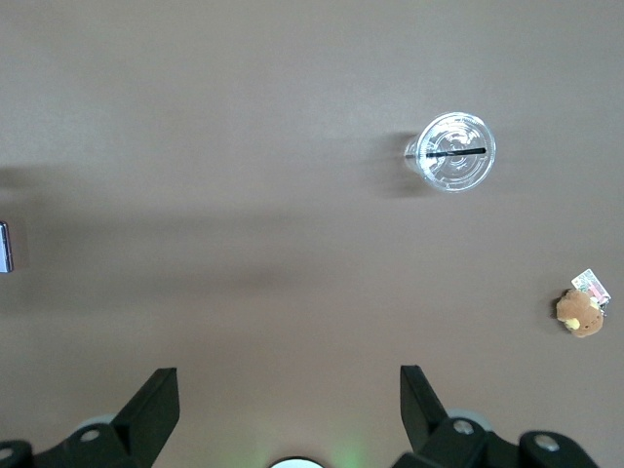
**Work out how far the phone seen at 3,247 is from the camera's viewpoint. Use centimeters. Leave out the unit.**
61

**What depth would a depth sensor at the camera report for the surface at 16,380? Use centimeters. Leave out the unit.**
69

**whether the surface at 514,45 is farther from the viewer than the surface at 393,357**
No

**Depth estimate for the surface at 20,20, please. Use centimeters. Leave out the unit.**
57

